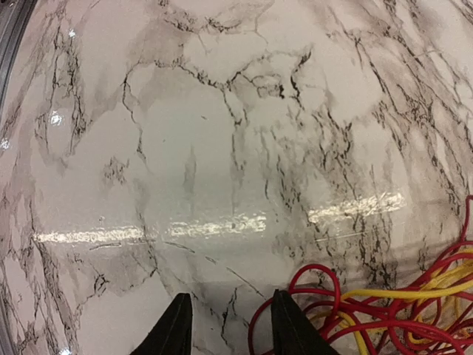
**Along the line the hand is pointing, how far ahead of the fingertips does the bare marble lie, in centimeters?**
4.5

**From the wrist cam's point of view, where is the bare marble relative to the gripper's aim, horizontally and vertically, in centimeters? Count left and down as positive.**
(1.3, -4.9)

